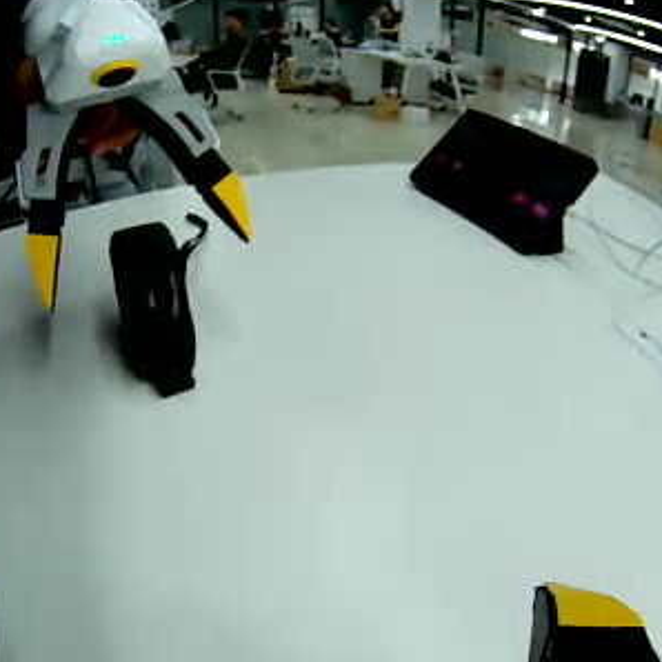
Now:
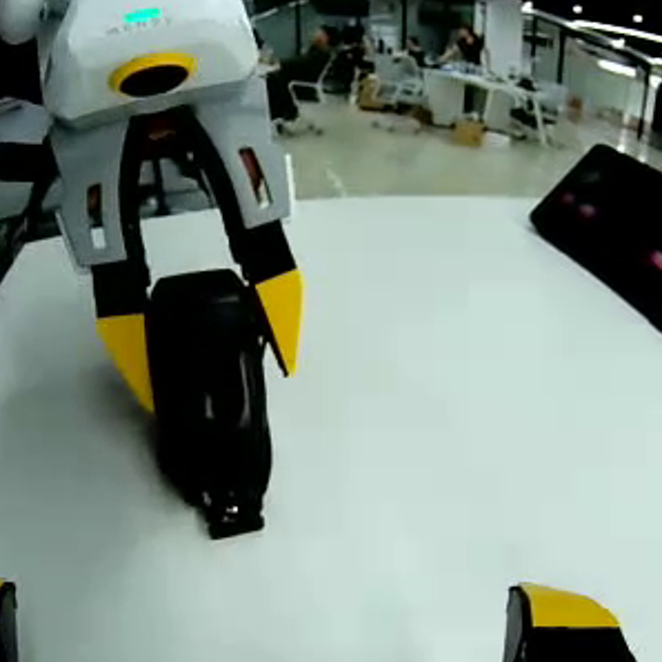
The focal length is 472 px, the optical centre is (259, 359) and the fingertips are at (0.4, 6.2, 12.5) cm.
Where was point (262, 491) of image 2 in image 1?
[192, 362]
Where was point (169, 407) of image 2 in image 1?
[128, 308]
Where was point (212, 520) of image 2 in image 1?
[159, 385]
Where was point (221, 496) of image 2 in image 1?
[165, 369]
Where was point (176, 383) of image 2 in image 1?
[132, 287]
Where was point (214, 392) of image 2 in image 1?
[155, 289]
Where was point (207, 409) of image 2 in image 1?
[151, 301]
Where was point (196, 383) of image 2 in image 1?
[144, 282]
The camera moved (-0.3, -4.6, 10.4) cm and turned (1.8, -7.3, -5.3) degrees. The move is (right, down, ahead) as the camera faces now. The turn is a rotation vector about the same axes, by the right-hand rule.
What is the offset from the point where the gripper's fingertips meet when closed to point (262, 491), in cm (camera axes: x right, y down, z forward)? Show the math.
Same point in image 1: (192, 362)
Lens distortion: small
Corrected for the turn = (192, 362) rotated by (-1.8, 7.3, 5.3) degrees = (252, 373)
Disparity in y = 373 − 491 = -118 px
Pixels from centre = 373 − 359 = 14 px
Depth = (focal length × move down − pixels from centre × move ahead) ÷ disparity = (472 × (-4.6) − 14 × 10.4) ÷ (-118) = (-2171.2 − 145.6) ÷ (-118) = -2316.8 ÷ (-118) = 19.6 cm
Right of the camera ≈ 0.1 cm
Down from the camera ≈ 5.7 cm
Offset = (right, down, depth) − fingertips = (0.1, 5.7, 19.6) − (0.4, 6.2, 12.5) = (-0.3, -0.5, 7.1) cm
Would the fingertips close on that exact spot? no
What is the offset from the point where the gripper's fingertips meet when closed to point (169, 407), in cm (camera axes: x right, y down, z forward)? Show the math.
Same point in image 1: (128, 308)
Lens distortion: small
Corrected for the turn = (128, 308) rotated by (-1.8, 7.3, 5.3) degrees = (196, 315)
Disparity in y = 315 − 407 = -92 px
Pixels from centre = 315 − 359 = -44 px
Depth = (focal length × move down − pixels from centre × move ahead) ÷ disparity = (472 × (-4.6) − (-44) × 10.4) ÷ (-92) = (-2171.2 − (-457.6)) ÷ (-92) = -1713.6 ÷ (-92) = 18.6 cm
Right of the camera = (x − centre x) × depth ÷ focal length = (169 − 259) × 18.6 ÷ 472 = -3.5 cm
Down from the camera = (y − centre y) × depth ÷ focal length = (407 − 359) × 18.6 ÷ 472 = 1.9 cm
Offset = (right, down, depth) − fingertips = (-3.5, 1.9, 18.6) − (0.4, 6.2, 12.5) = (-3.9, -4.3, 6.1) cm
Would the fingertips close on that exact spot? no
